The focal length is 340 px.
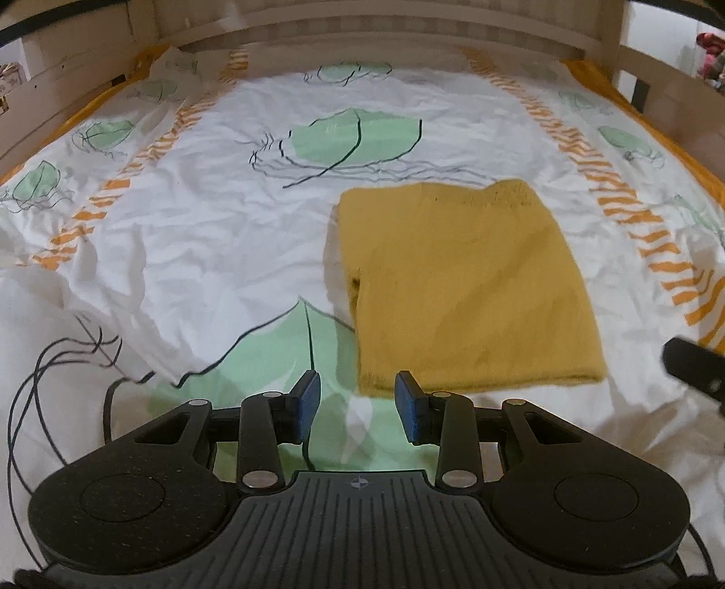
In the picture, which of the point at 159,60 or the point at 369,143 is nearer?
the point at 369,143

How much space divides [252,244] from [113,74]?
3.760 feet

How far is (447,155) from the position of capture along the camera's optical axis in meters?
0.434

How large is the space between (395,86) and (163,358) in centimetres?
71.8

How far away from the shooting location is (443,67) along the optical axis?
0.811 m

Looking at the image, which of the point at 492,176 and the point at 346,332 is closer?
the point at 346,332

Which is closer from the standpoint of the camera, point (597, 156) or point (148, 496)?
point (148, 496)

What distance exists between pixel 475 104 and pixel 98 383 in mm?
736

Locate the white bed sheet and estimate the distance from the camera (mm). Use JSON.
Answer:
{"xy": [204, 236], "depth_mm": 337}

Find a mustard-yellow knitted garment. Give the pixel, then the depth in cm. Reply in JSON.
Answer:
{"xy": [467, 286], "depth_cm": 23.9}

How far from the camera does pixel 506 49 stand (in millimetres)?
880

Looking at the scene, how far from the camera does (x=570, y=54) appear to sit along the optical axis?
849 mm

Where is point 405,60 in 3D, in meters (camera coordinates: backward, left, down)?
(-0.847, -0.144, -0.750)

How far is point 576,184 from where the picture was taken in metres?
0.389

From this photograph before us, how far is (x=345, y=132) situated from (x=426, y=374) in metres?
0.433

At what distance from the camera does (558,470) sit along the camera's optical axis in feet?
0.188

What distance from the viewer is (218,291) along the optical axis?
0.281 meters

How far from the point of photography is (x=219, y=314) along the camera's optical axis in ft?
0.865

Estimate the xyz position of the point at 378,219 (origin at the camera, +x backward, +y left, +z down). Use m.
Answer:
(-0.289, -0.017, -0.072)
